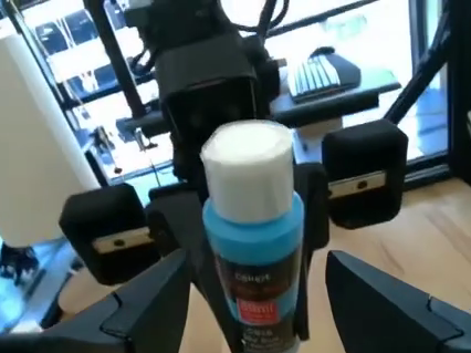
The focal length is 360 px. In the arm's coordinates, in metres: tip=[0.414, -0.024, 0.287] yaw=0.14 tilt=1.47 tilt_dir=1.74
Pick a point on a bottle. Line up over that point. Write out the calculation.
Bottle: at (249, 255)
Spot straight below the gripper: (257, 265)
Gap right in the picture ≈ -0.001 m
Gap up in the picture ≈ 0.000 m
Picture right, in the arm's axes = (cos(yaw), sin(yaw)) = (cos(0.14), sin(0.14)) = (0.990, 0.140)
Picture up, in the arm's axes = (-sin(yaw), cos(yaw)) = (-0.140, 0.990)
Move = gap right × picture right + gap up × picture up = -0.001 × (0.990, 0.140) + 0.000 × (-0.140, 0.990) = (-0.001, 0.000) m
Goal = tip + move = (0.414, -0.024) + (-0.001, 0.000) = (0.413, -0.024) m
Length of the move = √((-0.001)² + 0.000²) = 0.001 m
Already lined up (within 0.02 m)? 0.001 < 0.02, so yes
